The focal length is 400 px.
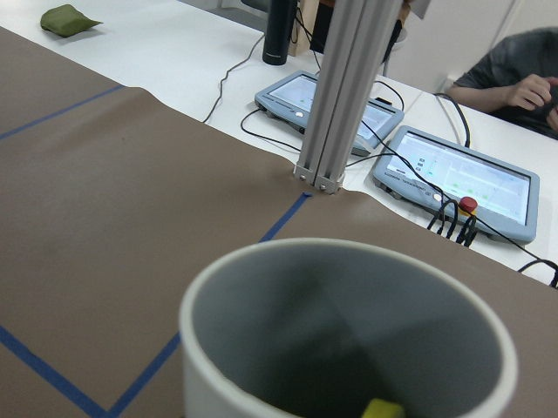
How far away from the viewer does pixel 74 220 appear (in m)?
0.47

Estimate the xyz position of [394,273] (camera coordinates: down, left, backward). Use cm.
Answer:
(1.9, -3.4, -12.0)

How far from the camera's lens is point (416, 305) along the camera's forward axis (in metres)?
0.12

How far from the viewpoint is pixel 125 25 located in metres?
1.18

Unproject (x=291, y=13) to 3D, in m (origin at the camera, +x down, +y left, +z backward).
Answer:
(-0.504, -0.030, -1.044)

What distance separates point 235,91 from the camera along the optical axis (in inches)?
38.47

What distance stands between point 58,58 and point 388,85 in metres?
0.80

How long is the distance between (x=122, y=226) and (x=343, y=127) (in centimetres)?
29.3

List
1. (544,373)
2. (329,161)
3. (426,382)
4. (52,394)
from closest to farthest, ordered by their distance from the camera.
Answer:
(426,382)
(52,394)
(544,373)
(329,161)

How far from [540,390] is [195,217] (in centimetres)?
41.5

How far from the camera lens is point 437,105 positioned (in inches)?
42.35

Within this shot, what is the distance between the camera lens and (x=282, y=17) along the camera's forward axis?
1045mm

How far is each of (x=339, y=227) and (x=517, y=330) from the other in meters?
0.23

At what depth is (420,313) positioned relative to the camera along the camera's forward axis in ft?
0.39

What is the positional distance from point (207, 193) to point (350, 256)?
1.426 ft

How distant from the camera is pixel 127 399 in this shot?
1.108 feet

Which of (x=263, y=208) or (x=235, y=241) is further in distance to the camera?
(x=263, y=208)

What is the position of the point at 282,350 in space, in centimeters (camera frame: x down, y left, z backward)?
(4.7, -0.1, -13.2)

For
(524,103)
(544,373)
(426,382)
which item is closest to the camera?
(426,382)

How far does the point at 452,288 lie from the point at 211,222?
0.41 meters

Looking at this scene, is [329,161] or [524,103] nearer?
[329,161]

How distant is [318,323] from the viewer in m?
0.13
